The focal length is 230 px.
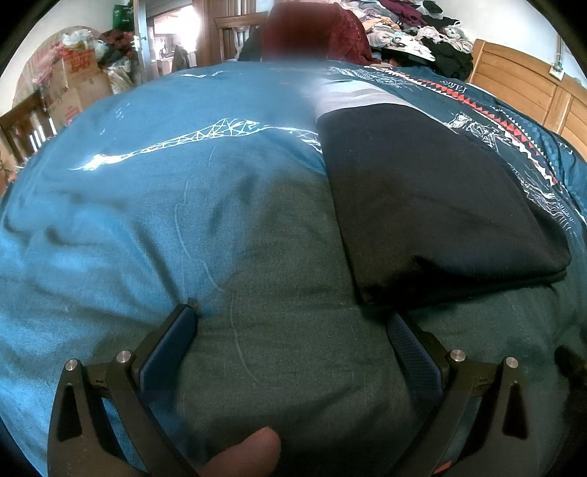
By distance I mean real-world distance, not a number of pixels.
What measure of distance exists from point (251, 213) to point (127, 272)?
85mm

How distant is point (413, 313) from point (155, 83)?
0.896m

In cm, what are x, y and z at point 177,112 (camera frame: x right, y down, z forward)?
(-18.1, -21.3, 28.3)

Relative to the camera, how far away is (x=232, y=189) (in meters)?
0.152

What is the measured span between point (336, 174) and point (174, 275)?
128 mm

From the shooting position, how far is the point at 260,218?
0.450 feet

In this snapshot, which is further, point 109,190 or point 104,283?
point 109,190

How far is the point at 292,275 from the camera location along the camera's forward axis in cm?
11.4

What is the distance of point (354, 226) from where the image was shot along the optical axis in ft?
0.408

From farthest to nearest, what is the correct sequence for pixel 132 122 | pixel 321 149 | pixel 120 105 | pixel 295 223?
pixel 120 105 > pixel 132 122 > pixel 321 149 > pixel 295 223

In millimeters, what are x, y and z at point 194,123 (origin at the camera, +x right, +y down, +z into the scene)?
(-123, -158, 241)

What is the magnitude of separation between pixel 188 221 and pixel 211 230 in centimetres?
1.9

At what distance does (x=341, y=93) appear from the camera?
25.7 cm

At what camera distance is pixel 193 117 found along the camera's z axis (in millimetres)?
260

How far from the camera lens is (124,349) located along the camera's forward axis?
0.080m

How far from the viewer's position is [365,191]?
0.430 ft

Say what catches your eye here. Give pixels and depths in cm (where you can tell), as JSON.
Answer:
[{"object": "blue bedspread", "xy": [146, 205], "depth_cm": 13.9}, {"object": "pale grey cloth", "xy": [352, 97], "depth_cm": 23.6}, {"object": "wooden headboard", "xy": [528, 91]}, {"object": "blurred red mass", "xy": [312, 33]}]

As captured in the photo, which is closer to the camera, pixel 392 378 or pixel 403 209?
pixel 392 378
